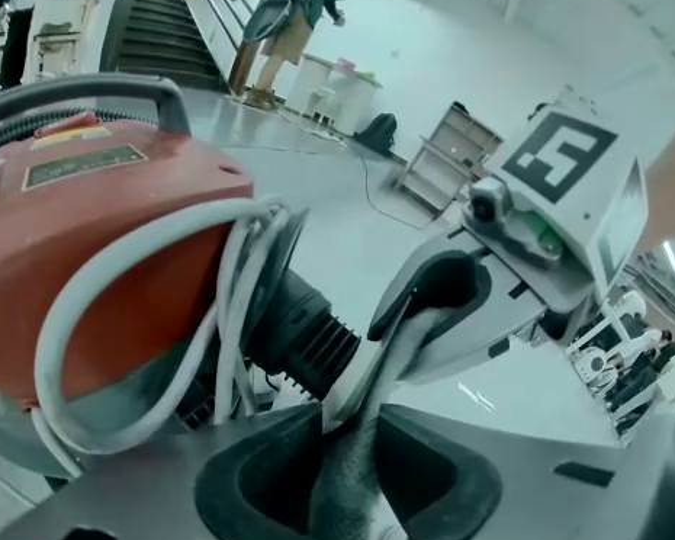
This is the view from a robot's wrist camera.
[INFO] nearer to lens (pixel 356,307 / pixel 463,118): pixel 356,307
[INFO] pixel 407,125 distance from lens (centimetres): 255.3
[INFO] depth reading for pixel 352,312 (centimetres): 72.1
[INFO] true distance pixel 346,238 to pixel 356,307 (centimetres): 43.9
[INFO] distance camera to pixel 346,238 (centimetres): 108.6
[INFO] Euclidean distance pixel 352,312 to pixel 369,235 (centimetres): 62.8
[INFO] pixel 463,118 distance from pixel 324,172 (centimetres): 230.6
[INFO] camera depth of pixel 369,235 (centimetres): 123.4
